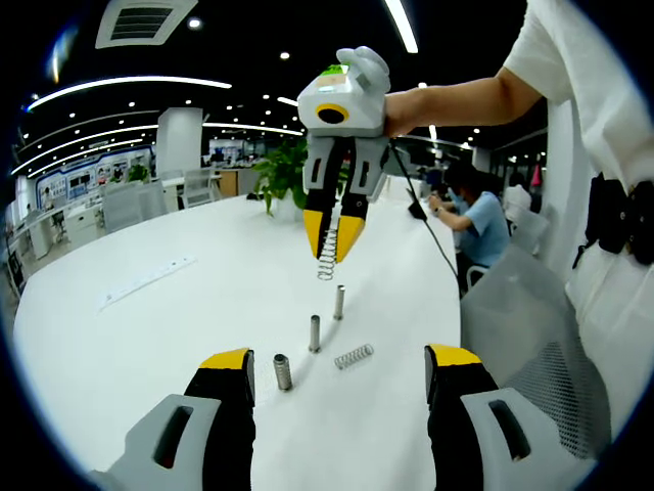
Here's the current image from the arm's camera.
Determine whether the potted plant located at (281, 177) or the spot at pixel (247, 372) is closer to the camera.
Answer: the spot at pixel (247, 372)
Which one is closer up, the spot at pixel (429, 136) or the spot at pixel (387, 319)?
Answer: the spot at pixel (387, 319)
The spot at pixel (426, 110) and the spot at pixel (208, 275): which is further from the camera?
Answer: the spot at pixel (208, 275)
Which would the camera see as farther away: the spot at pixel (407, 250) or the spot at pixel (223, 129)?
Answer: the spot at pixel (223, 129)
Can you estimate how far the potted plant located at (281, 177) is from the spot at pixel (387, 319) in inches?
Answer: ~22.3 in
I'm wondering how far the spot at pixel (407, 250) is from the spot at pixel (247, 372). Answer in inches.
Answer: ~23.2 in
